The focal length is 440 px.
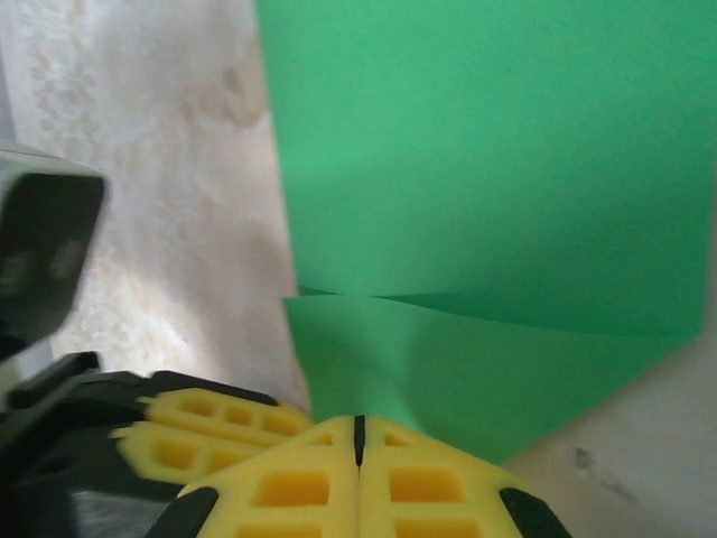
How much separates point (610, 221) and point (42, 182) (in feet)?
0.35

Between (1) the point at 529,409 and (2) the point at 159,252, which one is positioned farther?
(2) the point at 159,252

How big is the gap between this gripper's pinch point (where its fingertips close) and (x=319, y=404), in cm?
4.2

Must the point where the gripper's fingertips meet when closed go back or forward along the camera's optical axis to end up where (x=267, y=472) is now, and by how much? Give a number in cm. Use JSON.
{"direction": "back", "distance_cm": 2.5}

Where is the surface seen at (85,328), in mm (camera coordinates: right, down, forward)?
(-234, 47, 374)

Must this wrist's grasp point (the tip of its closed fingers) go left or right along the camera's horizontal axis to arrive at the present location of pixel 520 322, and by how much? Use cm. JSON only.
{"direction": "right", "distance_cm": 2.9}

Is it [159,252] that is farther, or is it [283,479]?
[159,252]

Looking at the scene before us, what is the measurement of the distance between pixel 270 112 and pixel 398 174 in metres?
0.05

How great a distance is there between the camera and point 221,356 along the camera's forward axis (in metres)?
0.18

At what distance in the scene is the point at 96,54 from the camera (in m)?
0.24

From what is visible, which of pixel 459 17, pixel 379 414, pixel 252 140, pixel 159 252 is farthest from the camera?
pixel 159 252

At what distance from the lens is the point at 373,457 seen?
7.2cm

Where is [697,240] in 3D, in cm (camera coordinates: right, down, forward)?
(4.7, -0.5, 6.1)

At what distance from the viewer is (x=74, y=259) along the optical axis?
115 millimetres

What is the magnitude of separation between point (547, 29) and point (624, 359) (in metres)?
0.06

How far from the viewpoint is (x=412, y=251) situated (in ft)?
0.33

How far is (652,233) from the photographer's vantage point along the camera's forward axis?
0.212 feet

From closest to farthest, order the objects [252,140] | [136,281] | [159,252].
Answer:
1. [252,140]
2. [159,252]
3. [136,281]

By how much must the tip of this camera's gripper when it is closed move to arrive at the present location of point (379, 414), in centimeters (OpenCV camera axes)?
(0.5, 0.1, 2.0)

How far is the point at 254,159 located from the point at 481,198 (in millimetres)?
82

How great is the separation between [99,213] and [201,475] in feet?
0.24

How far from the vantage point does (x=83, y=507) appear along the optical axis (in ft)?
0.28

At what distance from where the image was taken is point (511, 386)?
0.276ft

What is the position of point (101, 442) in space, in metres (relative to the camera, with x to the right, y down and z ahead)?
(-0.059, 0.039, 0.100)

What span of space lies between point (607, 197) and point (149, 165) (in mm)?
200

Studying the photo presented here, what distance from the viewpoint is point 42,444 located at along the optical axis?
100 mm

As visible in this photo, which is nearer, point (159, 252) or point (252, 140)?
point (252, 140)
